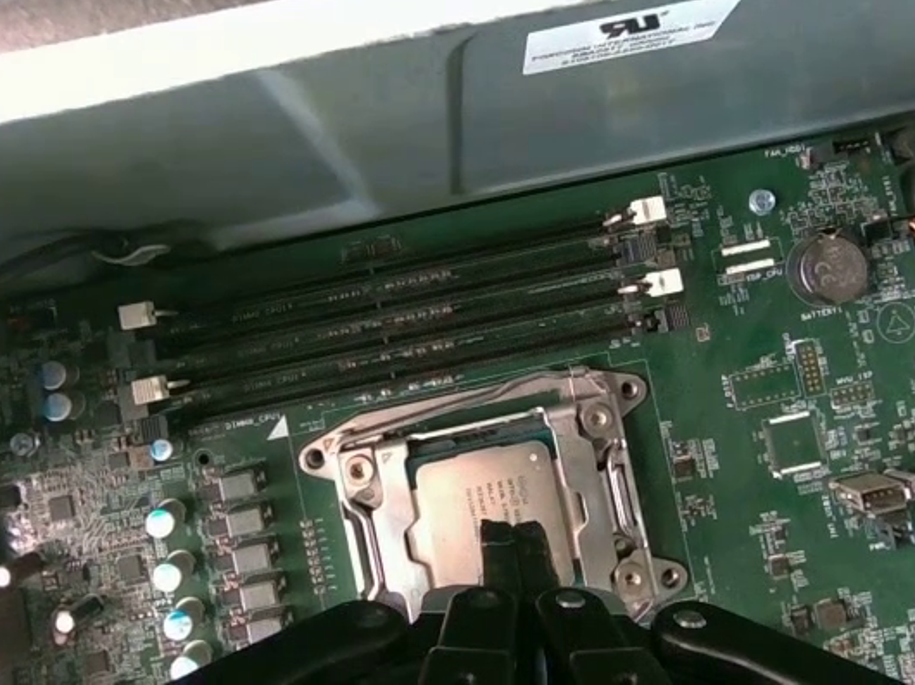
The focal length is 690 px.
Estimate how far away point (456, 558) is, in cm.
19.1
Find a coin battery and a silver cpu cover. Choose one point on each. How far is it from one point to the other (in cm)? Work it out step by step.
Coin battery: pixel (829, 268), depth ≈ 20.0 cm
Silver cpu cover: pixel (375, 497), depth ≈ 19.5 cm
Difference across the image ≈ 14.9 cm
Depth difference = 20.0 − 19.5 = 0.5 cm
Total distance = √(difference across the image² + depth difference²) = √(14.9² + 0.5²) = 14.9 cm
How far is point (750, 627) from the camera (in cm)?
10.0
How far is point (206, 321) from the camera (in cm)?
19.9
